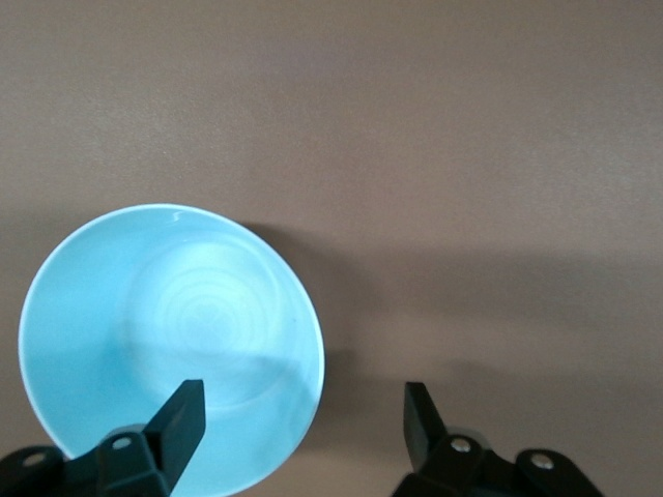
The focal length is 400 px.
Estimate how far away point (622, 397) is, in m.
0.19
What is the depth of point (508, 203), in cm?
18.4
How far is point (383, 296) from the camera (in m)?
0.19
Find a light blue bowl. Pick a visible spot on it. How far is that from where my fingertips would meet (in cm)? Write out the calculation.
Where the fingertips would meet: at (307, 396), depth ≈ 16.4 cm
Light blue bowl: at (160, 295), depth ≈ 19.2 cm
Forward = object depth - fingertip depth = 19.2 - 16.4 = 2.8 cm
Right of the fingertips ≈ -7.3 cm
Down from the fingertips ≈ -3.8 cm
Distance = √(forward² + right² + down²) = √(2.8² + (-7.3)² + (-3.8)²) = 8.7 cm
